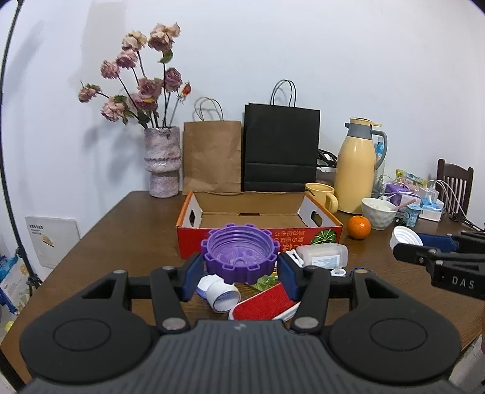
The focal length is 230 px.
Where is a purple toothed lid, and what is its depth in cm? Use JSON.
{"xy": [241, 256], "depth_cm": 15.3}
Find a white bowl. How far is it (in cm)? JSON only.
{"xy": [379, 212], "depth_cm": 54.4}
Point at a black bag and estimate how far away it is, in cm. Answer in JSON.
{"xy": [282, 148], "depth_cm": 73.6}
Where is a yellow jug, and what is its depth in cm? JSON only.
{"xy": [358, 170], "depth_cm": 64.6}
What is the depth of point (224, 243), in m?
0.160
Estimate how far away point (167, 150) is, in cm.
70.1
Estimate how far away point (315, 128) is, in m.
0.717
